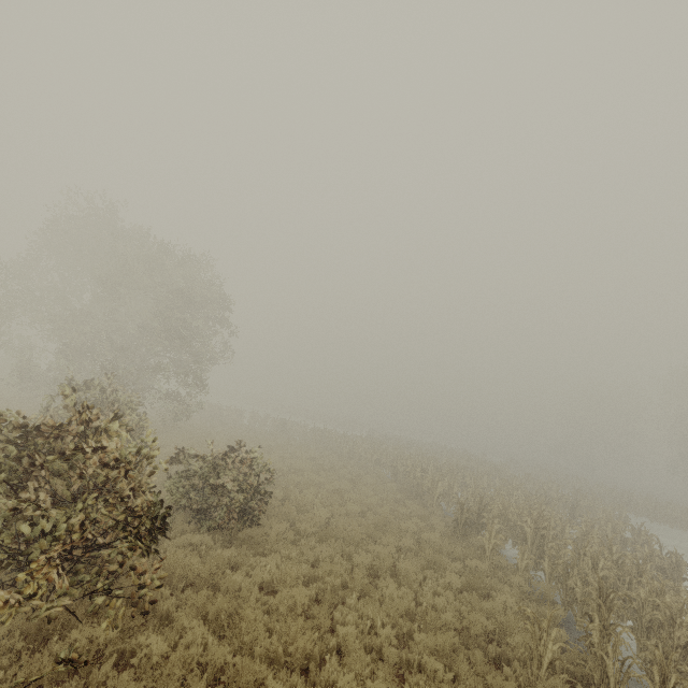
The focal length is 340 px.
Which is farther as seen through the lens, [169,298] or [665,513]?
[665,513]

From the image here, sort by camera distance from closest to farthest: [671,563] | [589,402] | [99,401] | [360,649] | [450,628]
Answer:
[360,649] < [450,628] < [99,401] < [671,563] < [589,402]

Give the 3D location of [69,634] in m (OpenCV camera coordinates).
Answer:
(-3.92, 4.15, 4.91)

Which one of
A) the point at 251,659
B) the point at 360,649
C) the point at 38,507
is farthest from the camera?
the point at 360,649

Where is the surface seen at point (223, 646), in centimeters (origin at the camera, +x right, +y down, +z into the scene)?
(-192, 480, 546)

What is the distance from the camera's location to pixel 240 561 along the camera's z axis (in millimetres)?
8391

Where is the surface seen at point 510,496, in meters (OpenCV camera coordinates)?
(8.95, 8.19, 18.53)

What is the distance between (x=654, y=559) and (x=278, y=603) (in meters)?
14.5

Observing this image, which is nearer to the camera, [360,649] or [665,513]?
[360,649]

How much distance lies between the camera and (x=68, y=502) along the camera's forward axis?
200 inches

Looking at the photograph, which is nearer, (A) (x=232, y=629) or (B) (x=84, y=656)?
(B) (x=84, y=656)

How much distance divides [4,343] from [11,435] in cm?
2687

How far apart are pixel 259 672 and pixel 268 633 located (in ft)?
2.22

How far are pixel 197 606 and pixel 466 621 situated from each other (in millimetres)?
5607

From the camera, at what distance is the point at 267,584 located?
26.1ft

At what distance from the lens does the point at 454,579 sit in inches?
356

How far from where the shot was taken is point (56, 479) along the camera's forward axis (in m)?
5.39

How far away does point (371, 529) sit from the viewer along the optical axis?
1170 centimetres

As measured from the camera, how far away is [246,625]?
19.6 ft

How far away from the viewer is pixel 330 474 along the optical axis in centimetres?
1903

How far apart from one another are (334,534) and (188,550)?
4.38 meters
